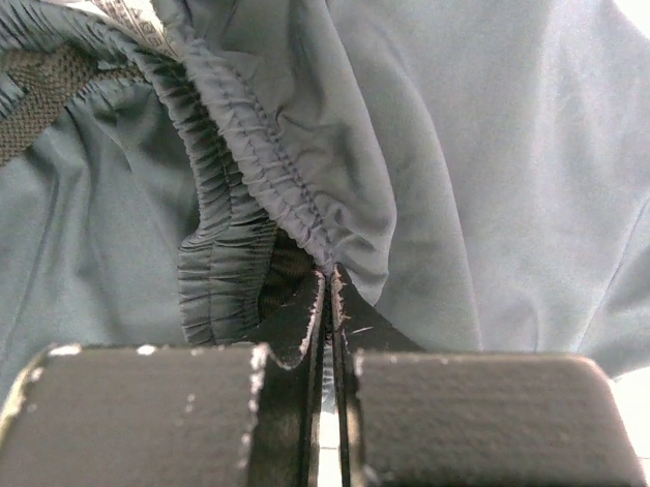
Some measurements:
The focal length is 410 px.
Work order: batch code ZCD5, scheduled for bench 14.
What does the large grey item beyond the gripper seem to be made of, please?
It seems to be made of a soft, smooth woven fabric.
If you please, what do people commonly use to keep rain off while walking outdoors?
An umbrella.
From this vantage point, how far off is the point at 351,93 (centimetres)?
approximately 14.1 cm
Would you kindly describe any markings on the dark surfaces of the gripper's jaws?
The dark jaws have pale scuffs and chipped spots, especially along their edges.
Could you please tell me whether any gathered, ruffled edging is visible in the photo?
Yes, there is.
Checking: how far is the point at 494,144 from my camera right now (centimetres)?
approximately 16.8 cm
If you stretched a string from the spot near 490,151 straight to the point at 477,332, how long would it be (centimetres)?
approximately 7.9 cm
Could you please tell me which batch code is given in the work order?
The batch code in the work order is ZCD5.
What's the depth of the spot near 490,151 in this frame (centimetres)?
approximately 16.9 cm
